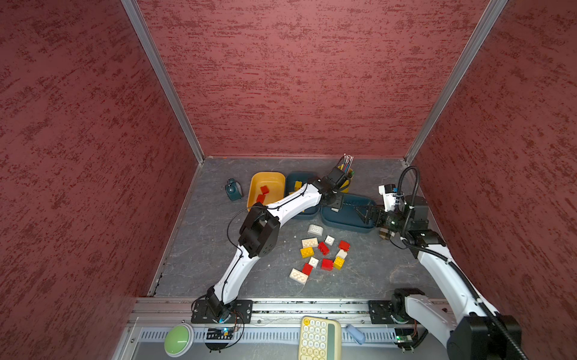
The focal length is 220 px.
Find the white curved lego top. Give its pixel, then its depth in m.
(313, 228), 0.944 m
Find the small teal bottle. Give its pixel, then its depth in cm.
(233, 189), 99.8 cm
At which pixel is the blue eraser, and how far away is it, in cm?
(355, 332), 69.5 cm
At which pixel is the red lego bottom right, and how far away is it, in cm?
(326, 264), 86.1 cm
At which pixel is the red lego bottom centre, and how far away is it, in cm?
(306, 269), 84.0 cm
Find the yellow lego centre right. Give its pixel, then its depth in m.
(307, 252), 0.890 m
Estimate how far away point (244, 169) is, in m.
1.194
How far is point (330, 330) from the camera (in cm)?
70.8
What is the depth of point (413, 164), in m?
1.272
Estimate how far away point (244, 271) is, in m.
0.623
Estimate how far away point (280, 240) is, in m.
0.942
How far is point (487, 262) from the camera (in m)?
0.767
